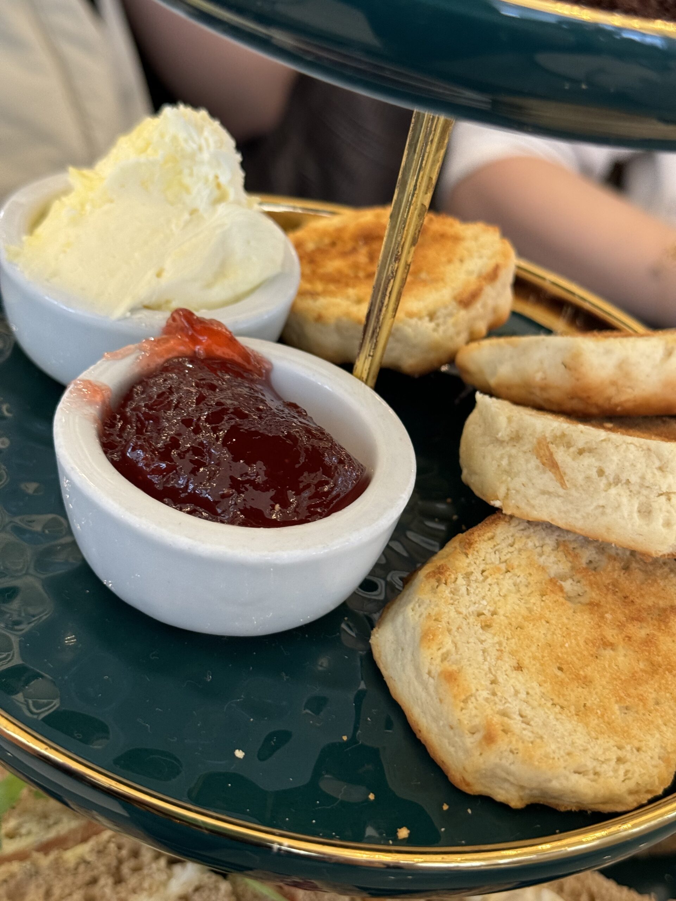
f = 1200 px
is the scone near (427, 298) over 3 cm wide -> yes
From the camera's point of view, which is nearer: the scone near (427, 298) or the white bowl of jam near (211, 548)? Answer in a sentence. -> Between the white bowl of jam near (211, 548) and the scone near (427, 298), the nearer to the camera turns out to be the white bowl of jam.
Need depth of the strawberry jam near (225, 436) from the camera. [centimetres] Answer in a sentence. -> The strawberry jam near (225, 436) sits 26.4 cm from the camera.
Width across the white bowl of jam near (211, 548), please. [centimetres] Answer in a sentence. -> A gripper closing on the white bowl of jam near (211, 548) needs an opening of about 7.5 cm.
